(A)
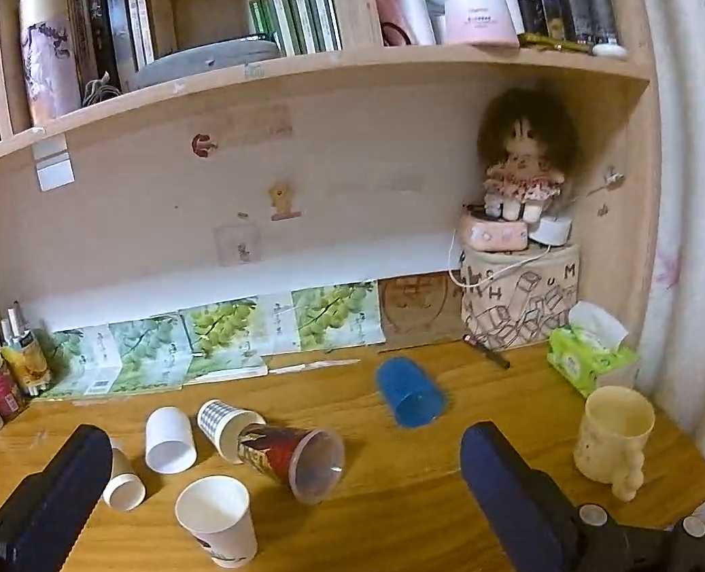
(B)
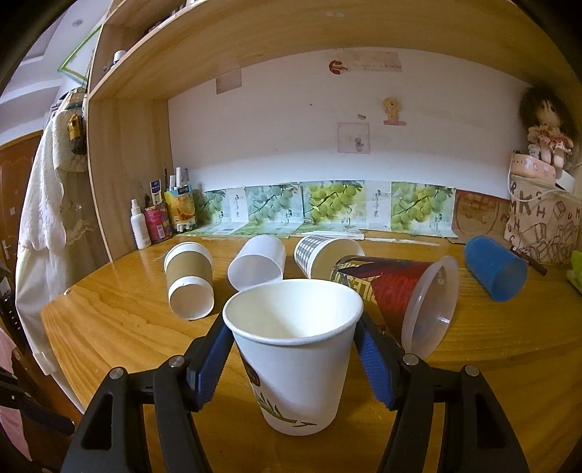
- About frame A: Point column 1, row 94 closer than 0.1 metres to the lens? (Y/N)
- N.
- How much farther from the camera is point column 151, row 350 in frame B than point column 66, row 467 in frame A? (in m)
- 0.111 metres.
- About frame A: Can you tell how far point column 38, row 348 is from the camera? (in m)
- 0.651 metres.
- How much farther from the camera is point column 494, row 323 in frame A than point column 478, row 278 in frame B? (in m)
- 0.429 metres.
